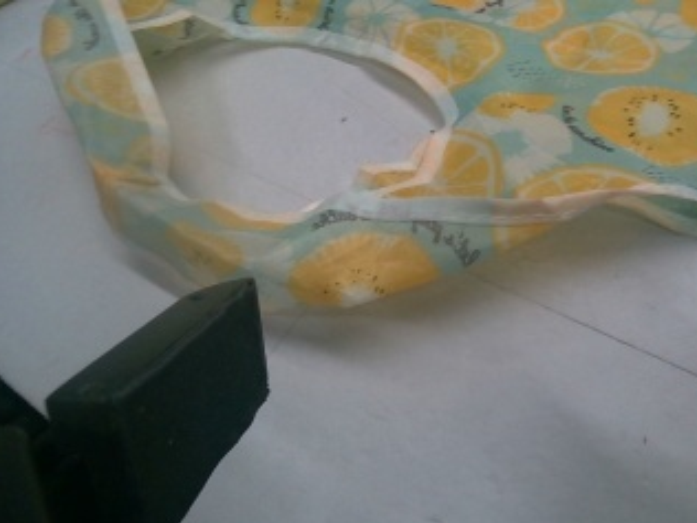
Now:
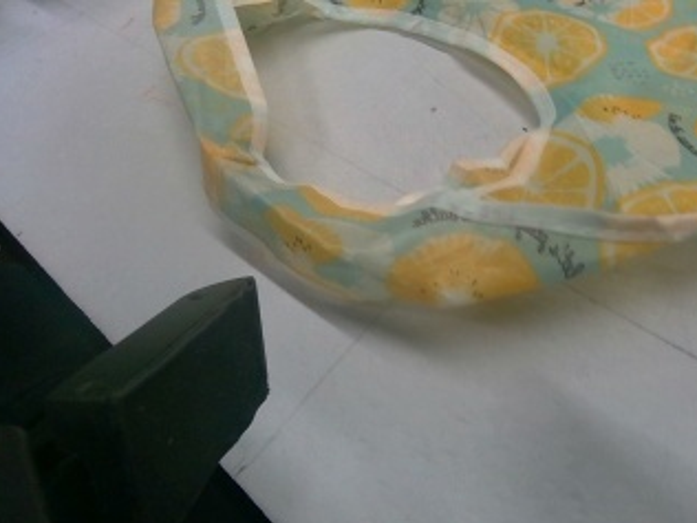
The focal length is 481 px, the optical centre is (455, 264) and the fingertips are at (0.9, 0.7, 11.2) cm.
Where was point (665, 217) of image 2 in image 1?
[551, 198]
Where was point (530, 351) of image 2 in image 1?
[443, 343]
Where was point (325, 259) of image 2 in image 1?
[226, 270]
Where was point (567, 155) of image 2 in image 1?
[469, 151]
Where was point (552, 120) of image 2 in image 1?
[454, 119]
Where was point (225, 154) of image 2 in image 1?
[120, 176]
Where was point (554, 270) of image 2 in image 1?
[451, 258]
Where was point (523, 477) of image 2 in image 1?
[441, 466]
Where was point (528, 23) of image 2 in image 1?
[428, 30]
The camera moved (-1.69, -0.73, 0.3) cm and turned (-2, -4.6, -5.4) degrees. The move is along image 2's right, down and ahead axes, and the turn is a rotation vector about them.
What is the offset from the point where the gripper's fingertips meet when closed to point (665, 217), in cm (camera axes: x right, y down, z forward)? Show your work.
Match in image 1: (551, 198)
Lens distortion: small
With the camera's turn undone = (551, 198) rotated by (2, 4.6, 5.4) degrees = (599, 191)
Shift in x = 599 - 665 = -66 px
Pixels from centre = 599 - 455 = 144 px
Depth = (focal length * move right - pixels from centre * move ahead) / shift = (481 * (-1.69) - 144 * 0.3) / (-66) = (-812.89 - 43.2) / (-66) = -856.09 / (-66) = 13.0 cm
Right of the camera = (x - centre x) * depth / focal length = (665 - 455) * 13.0 / 481 = 5.7 cm
Down from the camera = (y - centre y) * depth / focal length = (217 - 264) * 13.0 / 481 = -1.3 cm
From the fingertips = (right, down, depth) - fingertips = (5.7, -1.3, 13.0) - (0.9, 0.7, 11.2) = (4.8, -2.0, 1.8) cm
Between the fingers? no
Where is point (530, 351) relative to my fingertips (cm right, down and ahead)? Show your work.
Match in image 1: (443, 343)
Lens distortion: small
With the camera's turn undone = (443, 343) rotated by (2, 4.6, 5.4) degrees = (475, 326)
Shift in x = 475 - 530 = -55 px
Pixels from centre = 475 - 455 = 20 px
Depth = (focal length * move right - pixels from centre * move ahead) / shift = (481 * (-1.69) - 20 * 0.3) / (-55) = (-812.89 - 6) / (-55) = -818.89 / (-55) = 14.9 cm
Right of the camera = (x - centre x) * depth / focal length = (530 - 455) * 14.9 / 481 = 2.3 cm
Down from the camera = (y - centre y) * depth / focal length = (351 - 264) * 14.9 / 481 = 2.7 cm
From the fingertips = (right, down, depth) - fingertips = (2.3, 2.7, 14.9) - (0.9, 0.7, 11.2) = (1.4, 2.0, 3.7) cm
Between the fingers? no
